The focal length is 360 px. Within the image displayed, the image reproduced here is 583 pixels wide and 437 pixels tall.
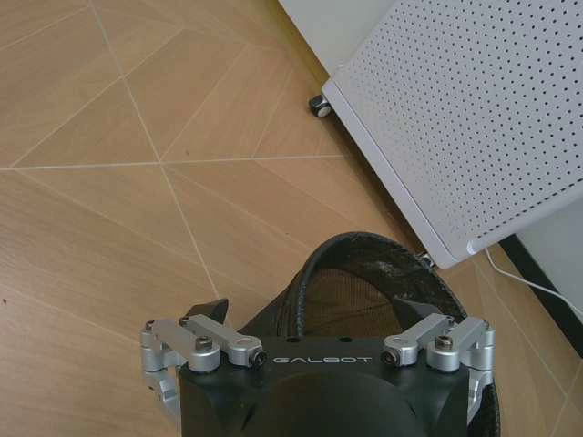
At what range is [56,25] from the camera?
65.3 cm

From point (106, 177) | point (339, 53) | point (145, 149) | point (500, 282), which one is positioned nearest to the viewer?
point (106, 177)

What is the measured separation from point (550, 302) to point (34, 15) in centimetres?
149.2

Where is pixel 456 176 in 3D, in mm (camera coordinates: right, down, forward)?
(342, -100, 746)

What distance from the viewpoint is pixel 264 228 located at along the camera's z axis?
2.192 feet

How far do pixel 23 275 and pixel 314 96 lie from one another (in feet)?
2.775

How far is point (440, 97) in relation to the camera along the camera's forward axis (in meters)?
0.742

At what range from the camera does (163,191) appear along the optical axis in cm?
59.0

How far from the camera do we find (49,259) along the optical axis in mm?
446

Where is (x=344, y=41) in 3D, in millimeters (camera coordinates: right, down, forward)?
(135, -478, 934)

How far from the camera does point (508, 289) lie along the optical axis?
106.4 centimetres

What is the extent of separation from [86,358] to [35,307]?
84mm

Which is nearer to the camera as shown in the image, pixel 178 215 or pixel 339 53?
pixel 178 215

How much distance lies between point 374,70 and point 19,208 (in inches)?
29.36

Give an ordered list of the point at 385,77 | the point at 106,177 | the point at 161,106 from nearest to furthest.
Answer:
the point at 106,177
the point at 161,106
the point at 385,77

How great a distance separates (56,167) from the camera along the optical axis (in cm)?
51.4

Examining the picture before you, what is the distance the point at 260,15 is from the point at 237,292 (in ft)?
3.144

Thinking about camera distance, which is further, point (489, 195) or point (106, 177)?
point (489, 195)

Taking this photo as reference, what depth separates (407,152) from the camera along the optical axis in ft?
2.673

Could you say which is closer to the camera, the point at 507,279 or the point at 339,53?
the point at 339,53

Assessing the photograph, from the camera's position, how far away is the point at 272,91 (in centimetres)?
93.4

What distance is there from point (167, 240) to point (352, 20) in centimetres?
73.8

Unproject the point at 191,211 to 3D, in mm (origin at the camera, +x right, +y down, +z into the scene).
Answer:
(-169, -21, 599)
